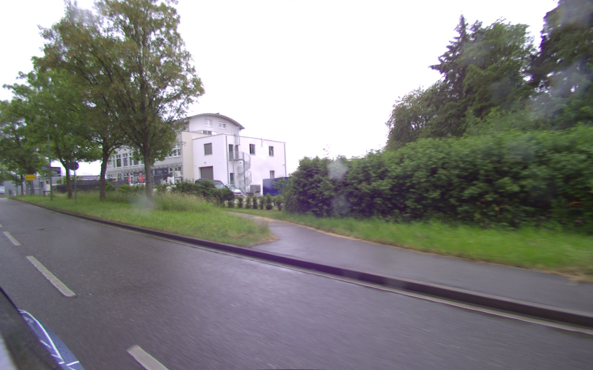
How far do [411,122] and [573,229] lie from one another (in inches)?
2054

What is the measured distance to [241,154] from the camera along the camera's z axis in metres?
49.1

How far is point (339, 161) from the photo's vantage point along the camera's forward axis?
1216cm

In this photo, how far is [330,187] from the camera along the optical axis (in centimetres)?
1175

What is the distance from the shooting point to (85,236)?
946 cm

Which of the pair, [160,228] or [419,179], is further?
[160,228]

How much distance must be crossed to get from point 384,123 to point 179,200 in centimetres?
5112

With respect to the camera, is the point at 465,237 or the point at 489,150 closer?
the point at 465,237

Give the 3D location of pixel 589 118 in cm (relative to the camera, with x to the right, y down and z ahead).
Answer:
(1466, -315, 1517)

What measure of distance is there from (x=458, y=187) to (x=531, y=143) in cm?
208

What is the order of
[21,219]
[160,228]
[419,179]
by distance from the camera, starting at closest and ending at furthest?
[419,179] → [160,228] → [21,219]

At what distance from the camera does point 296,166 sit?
13528 millimetres

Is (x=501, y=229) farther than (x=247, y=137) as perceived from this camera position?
No

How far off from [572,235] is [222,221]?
8834 mm

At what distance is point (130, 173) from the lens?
5760cm

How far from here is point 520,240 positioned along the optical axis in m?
5.86

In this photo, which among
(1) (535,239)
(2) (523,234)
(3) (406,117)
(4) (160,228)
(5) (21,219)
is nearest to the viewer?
(1) (535,239)

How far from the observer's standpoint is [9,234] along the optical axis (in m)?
10.1

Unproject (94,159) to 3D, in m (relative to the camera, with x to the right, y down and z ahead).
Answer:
(-19.92, -2.38, 31.05)

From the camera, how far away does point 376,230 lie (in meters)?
7.66

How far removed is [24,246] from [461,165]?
12088 mm

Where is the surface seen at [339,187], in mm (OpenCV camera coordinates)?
(1819, 151, 11694)

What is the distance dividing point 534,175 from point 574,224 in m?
1.41
